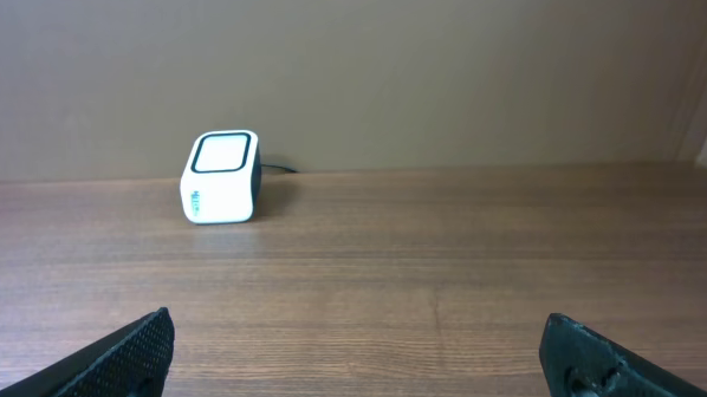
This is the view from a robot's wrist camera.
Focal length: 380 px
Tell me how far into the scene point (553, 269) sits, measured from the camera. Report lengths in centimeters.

38.9 centimeters

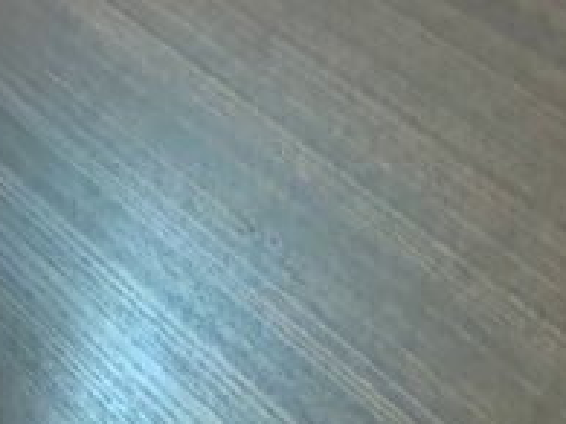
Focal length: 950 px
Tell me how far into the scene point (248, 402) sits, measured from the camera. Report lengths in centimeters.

24.3 centimeters

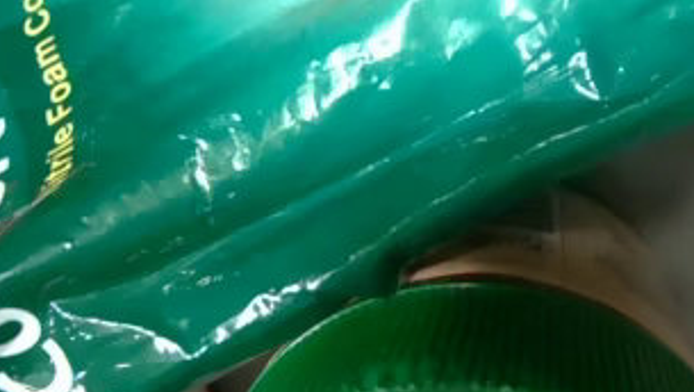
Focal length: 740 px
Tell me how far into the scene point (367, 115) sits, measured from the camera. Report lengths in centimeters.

8.6 centimeters

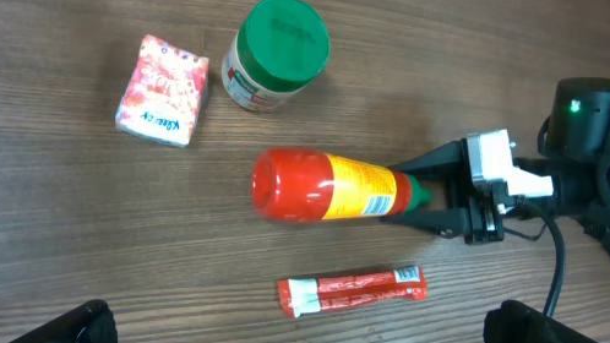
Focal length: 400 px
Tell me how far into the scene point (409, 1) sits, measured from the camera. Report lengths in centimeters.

45.4 centimeters

